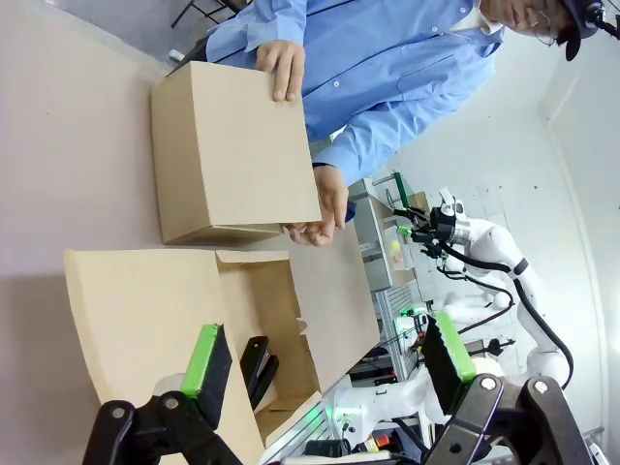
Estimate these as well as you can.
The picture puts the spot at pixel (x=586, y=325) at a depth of 2.49 m.
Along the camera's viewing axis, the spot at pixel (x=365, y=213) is 2.43 m out.
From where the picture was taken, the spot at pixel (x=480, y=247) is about 0.95 m away.
